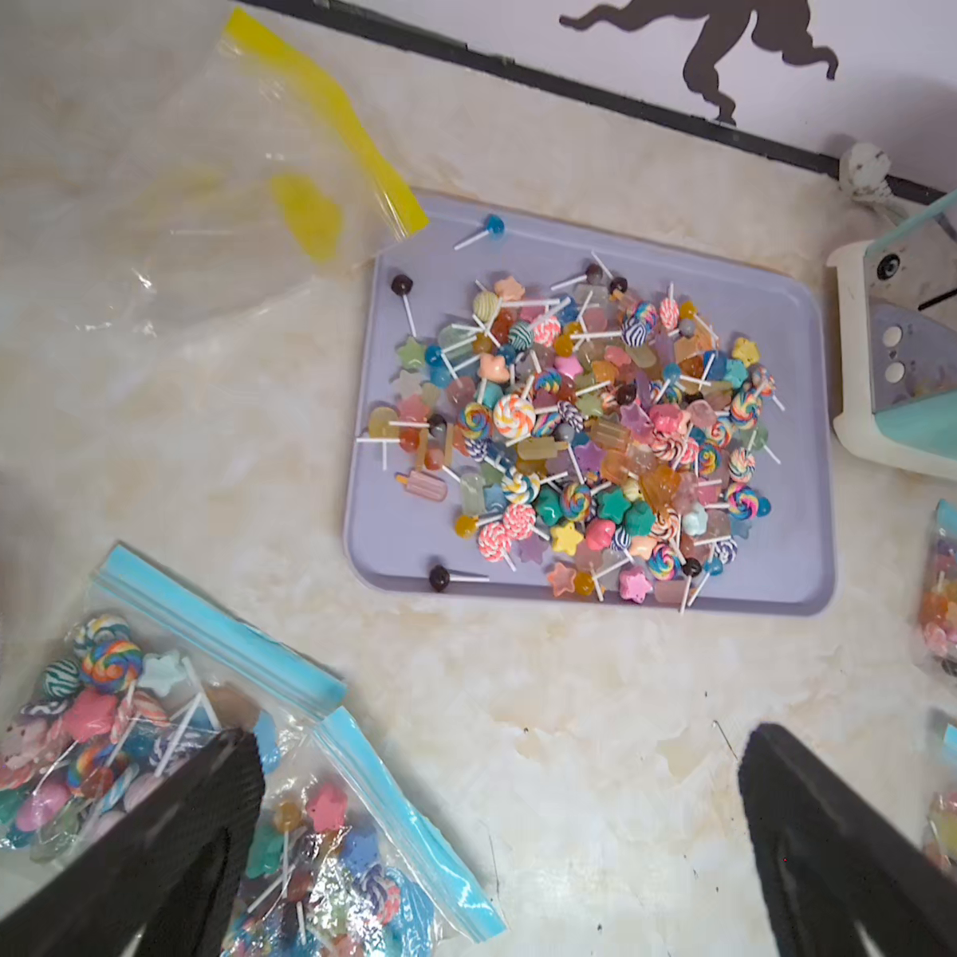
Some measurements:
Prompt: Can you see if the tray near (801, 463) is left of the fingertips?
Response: No

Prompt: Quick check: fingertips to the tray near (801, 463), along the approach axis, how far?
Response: 0.326 m or so.

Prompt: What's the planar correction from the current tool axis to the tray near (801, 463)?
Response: Shift 0.251 m to the right and 0.110 m down.

